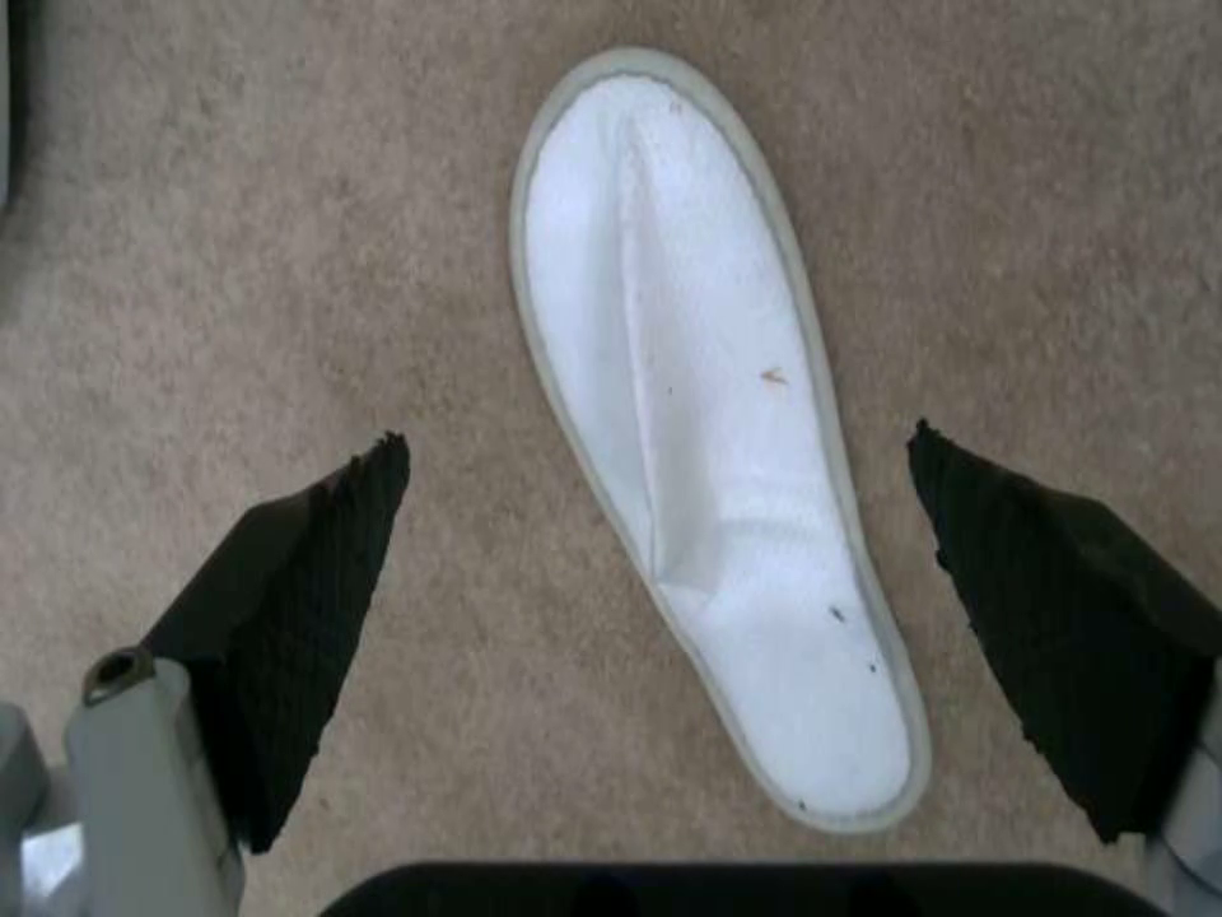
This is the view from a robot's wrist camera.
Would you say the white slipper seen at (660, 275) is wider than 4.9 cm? Yes
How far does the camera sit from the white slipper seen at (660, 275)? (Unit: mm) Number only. 209
